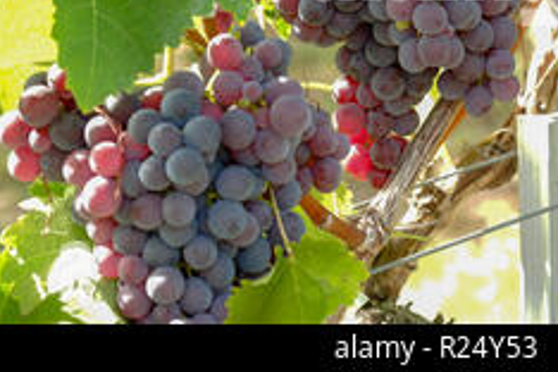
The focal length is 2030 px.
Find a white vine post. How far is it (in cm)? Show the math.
Location: (549, 225)
Opposite edges: (542, 115), (544, 323)
Size in pixels = sqrt((544 - 542)^2 + (323 - 115)^2) = 208 px
Real size: about 11.1 cm
Depth = focal length * real size / size in pixels = 2030 * 11.1 / 208 = 108.3 cm
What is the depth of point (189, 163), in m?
0.89
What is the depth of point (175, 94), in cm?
90.4
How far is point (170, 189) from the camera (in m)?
0.90
